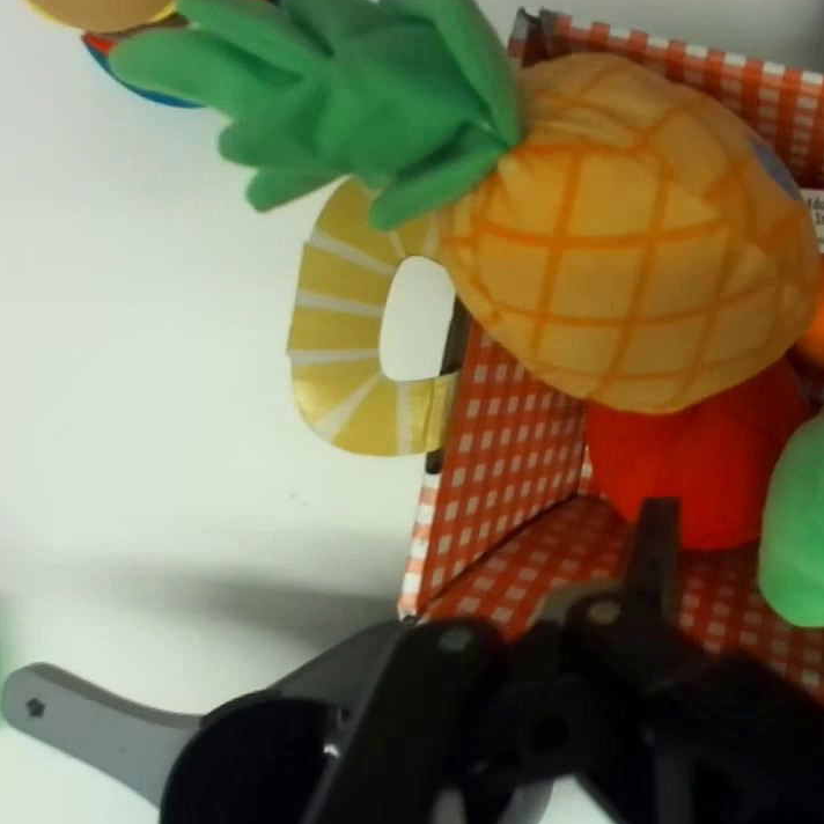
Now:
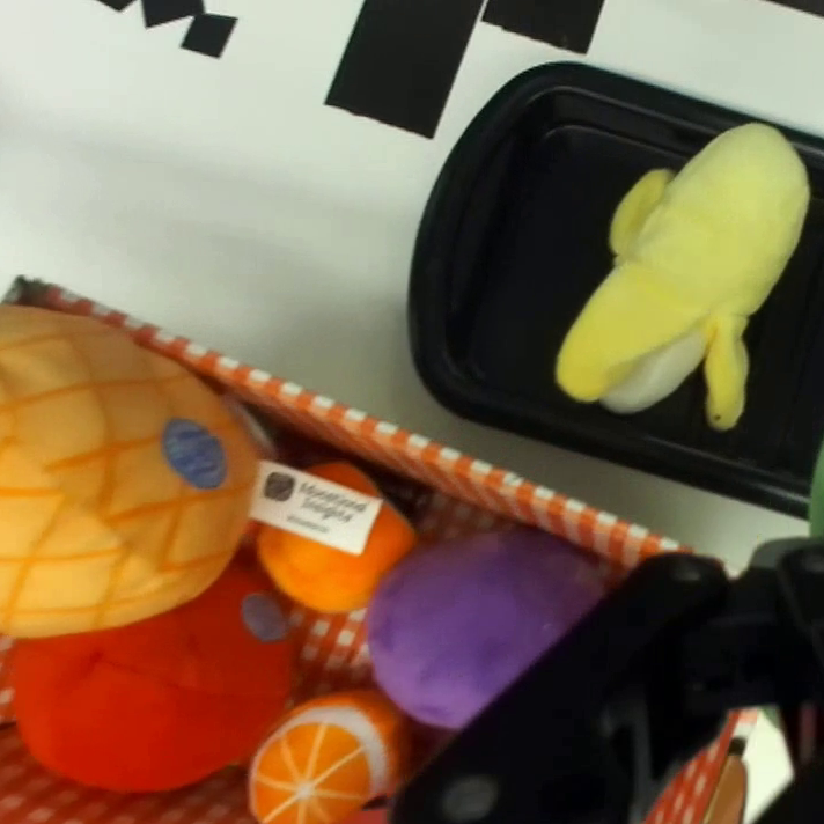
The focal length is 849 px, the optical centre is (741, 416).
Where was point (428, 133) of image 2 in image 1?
out of view
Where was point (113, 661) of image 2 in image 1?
[701, 423]
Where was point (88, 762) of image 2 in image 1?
[682, 529]
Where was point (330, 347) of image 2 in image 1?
hidden
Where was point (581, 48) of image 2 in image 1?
out of view
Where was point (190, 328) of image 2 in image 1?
hidden
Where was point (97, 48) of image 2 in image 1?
out of view
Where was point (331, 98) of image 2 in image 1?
out of view
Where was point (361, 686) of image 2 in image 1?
out of view
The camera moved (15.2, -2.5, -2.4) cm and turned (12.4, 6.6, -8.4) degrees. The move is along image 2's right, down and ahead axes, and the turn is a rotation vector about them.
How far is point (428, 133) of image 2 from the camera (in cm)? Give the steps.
In image 1: out of view, so can't triangulate
Depth ≈ 37.7 cm
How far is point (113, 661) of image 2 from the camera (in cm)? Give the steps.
In image 1: (701, 423)
Lens distortion: small
Corrected for the turn = (701, 423) rotated by (-12.4, -6.6, 8.4) degrees = (585, 597)
Shift in x = 585 − 113 = 472 px
Pixels from centre = 585 − 741 = -156 px
Depth = (focal length × move right − pixels from centre × move ahead) / shift = (849 × 15.2 − (-156) × (-2.4)) / 472 = (12904.8 − 374.4) / 472 = 12530.4 / 472 = 26.5 cm
